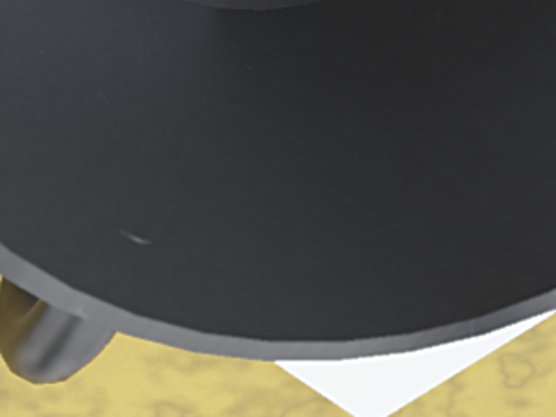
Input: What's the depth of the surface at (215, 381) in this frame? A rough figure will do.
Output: Approx. 22 cm.
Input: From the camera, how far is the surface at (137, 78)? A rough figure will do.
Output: Approx. 13 cm.
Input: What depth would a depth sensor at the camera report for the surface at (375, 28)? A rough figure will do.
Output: Approx. 14 cm.
